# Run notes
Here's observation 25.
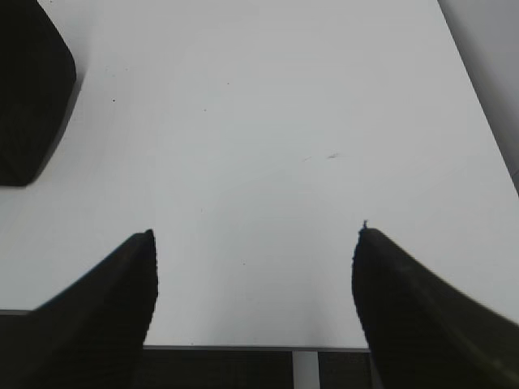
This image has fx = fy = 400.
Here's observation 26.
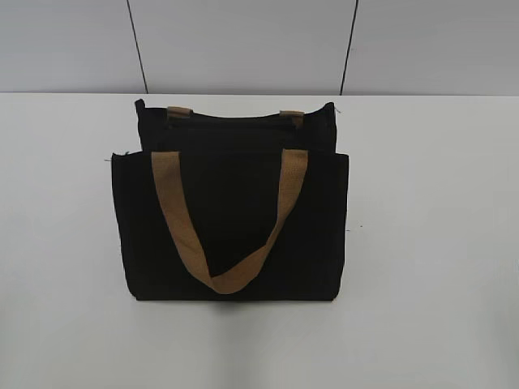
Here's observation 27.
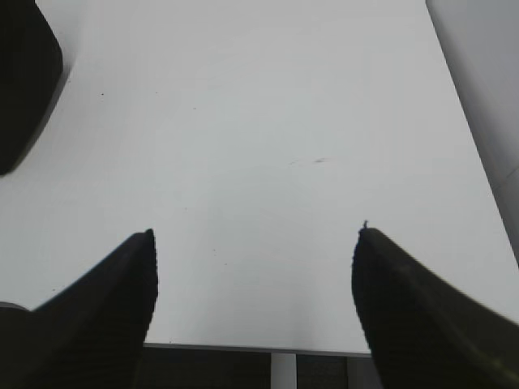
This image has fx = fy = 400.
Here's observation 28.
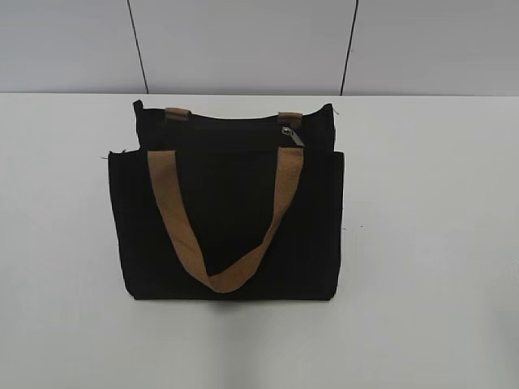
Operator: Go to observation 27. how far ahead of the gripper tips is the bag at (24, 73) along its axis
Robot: Around 0.275 metres to go.
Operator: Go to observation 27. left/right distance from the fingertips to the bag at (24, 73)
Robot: About 0.204 metres left.
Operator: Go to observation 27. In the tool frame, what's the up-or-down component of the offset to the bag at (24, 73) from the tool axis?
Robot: Around 0.011 metres up, I think.
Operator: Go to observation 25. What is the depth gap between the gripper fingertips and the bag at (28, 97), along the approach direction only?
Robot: 0.259 metres ahead.
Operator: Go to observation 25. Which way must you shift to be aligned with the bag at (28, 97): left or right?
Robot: I'd say left.
